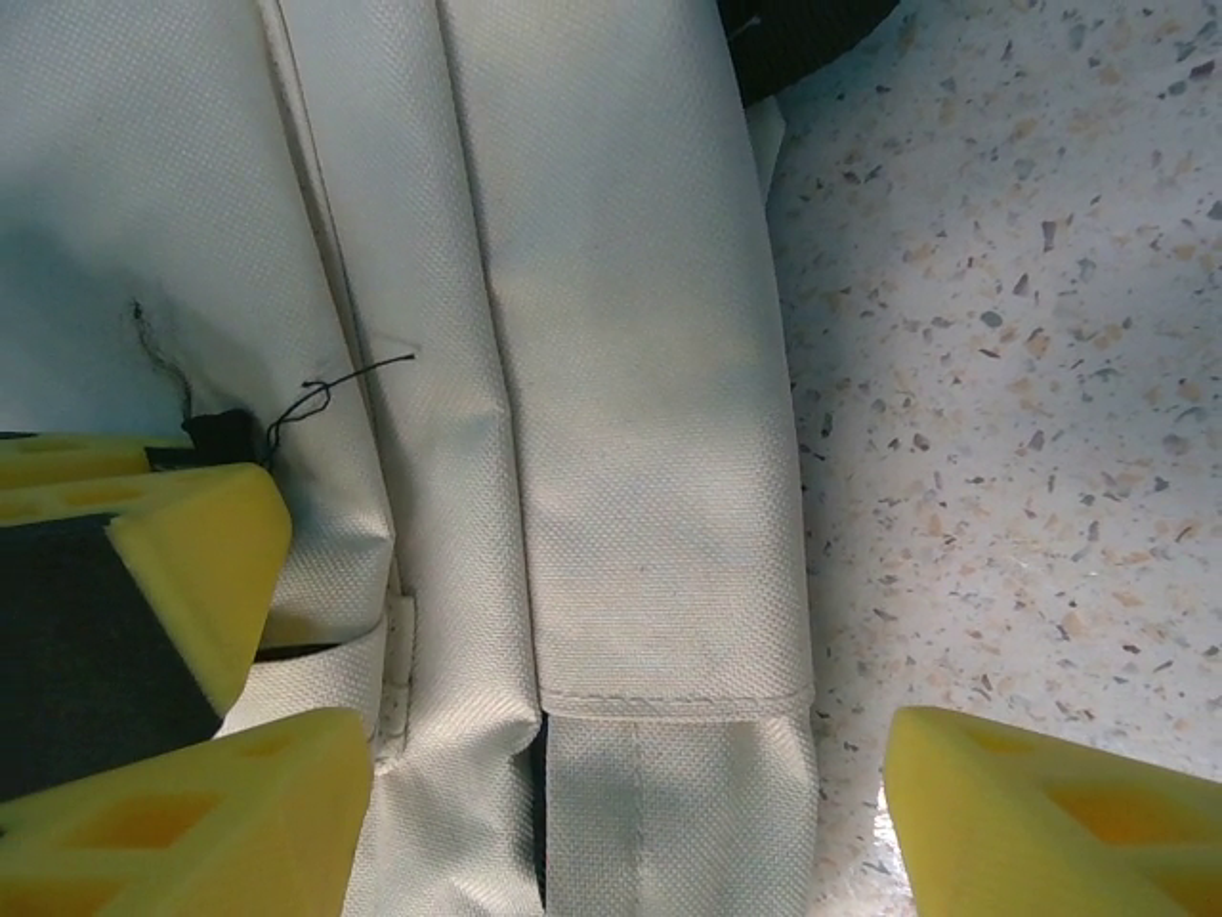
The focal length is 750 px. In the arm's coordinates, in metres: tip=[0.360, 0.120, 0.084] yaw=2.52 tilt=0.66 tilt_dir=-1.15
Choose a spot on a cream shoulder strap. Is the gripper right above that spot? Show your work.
Cream shoulder strap: at (648, 535)
Where the gripper would land: (742, 652)
Offset right in the image ≈ -0.016 m
Offset up in the image ≈ 0.018 m
Image right, in the arm's axes = (cos(yaw), sin(yaw)) = (cos(2.52), sin(2.52)) = (-0.813, 0.582)
Image up, in the arm's axes = (-sin(yaw), cos(yaw)) = (-0.582, -0.813)
Move = offset right · image right + offset up · image up = -0.016 · (-0.813, 0.582) + 0.018 · (-0.582, -0.813) = (0.003, -0.024) m
Target = tip + move = (0.360, 0.120) + (0.003, -0.024) = (0.363, 0.096) m
Distance to move = √(0.003² + (-0.024)²) = 0.024 m
Lined up (within 0.02 m)? 0.024 ≥ 0.02, so no
